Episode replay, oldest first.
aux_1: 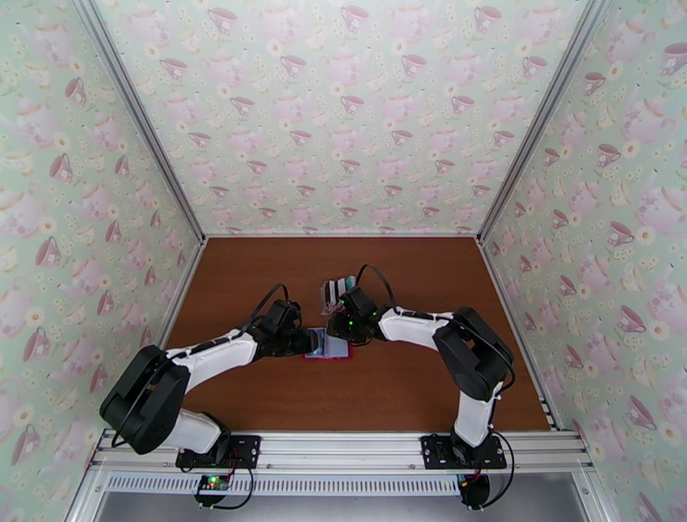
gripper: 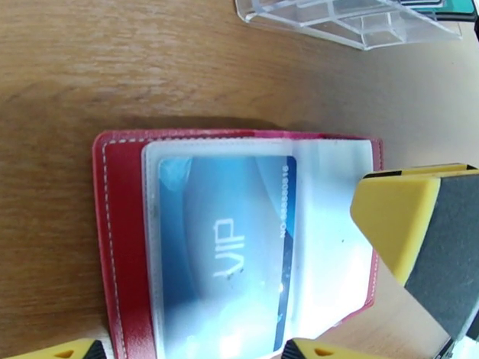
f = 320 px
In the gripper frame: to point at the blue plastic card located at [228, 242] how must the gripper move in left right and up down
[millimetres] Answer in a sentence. To aim the arm at the blue plastic card located at [228, 242], jog it 8 millimetres to the right and 18 millimetres up.
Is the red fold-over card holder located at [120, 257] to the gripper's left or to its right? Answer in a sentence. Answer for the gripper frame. Measured against the claw, the red fold-over card holder located at [120, 257] lies left.
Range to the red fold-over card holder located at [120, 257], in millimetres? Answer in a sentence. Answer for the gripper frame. The camera sees the red fold-over card holder located at [120, 257] at a depth of 98 millimetres.
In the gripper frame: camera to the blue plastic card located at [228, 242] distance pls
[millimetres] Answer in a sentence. The scene depth at the blue plastic card located at [228, 242] is 111 millimetres.
